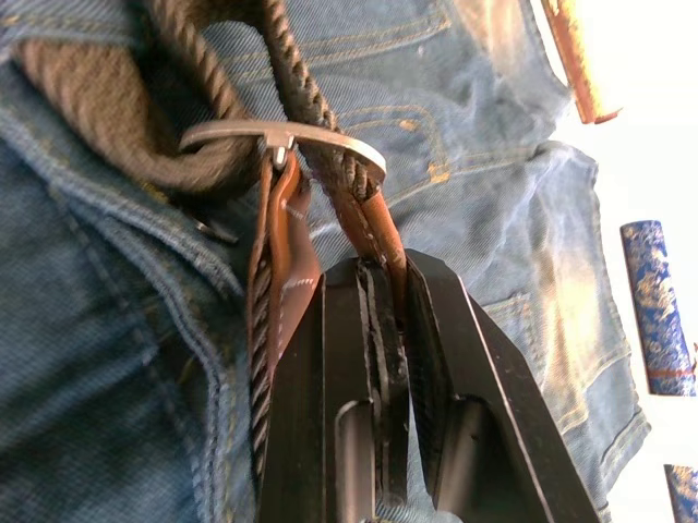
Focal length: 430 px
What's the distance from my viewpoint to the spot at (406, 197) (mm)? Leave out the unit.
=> 210
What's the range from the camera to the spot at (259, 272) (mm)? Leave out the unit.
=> 93
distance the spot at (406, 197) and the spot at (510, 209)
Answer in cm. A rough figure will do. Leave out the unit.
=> 10
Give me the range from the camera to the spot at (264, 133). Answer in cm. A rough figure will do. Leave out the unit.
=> 9
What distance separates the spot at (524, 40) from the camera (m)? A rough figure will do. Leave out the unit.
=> 0.39
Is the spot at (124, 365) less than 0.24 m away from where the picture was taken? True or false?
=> True.
